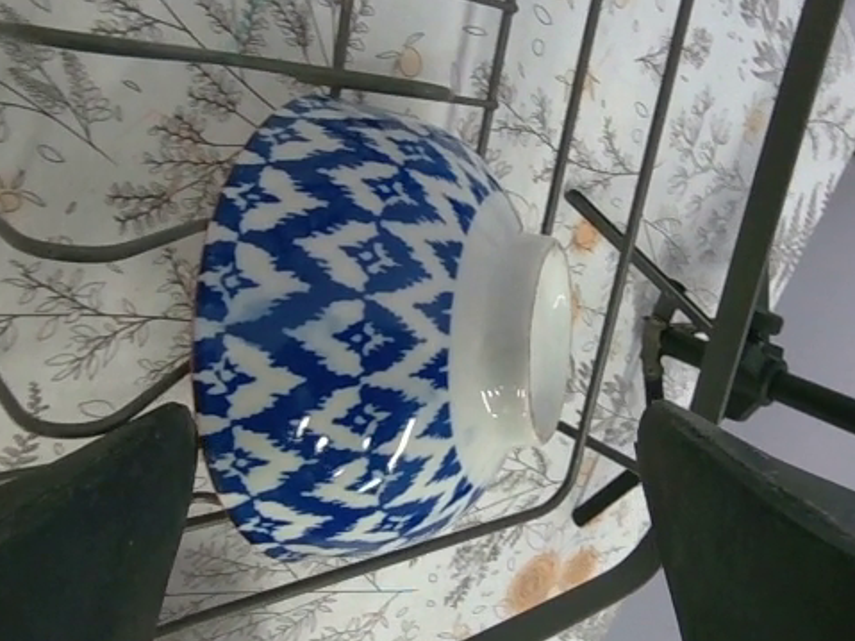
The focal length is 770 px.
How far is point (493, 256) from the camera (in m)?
0.163
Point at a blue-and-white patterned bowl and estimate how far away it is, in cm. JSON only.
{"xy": [382, 329], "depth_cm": 14.6}
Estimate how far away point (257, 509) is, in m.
0.158
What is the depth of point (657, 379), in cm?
39.1
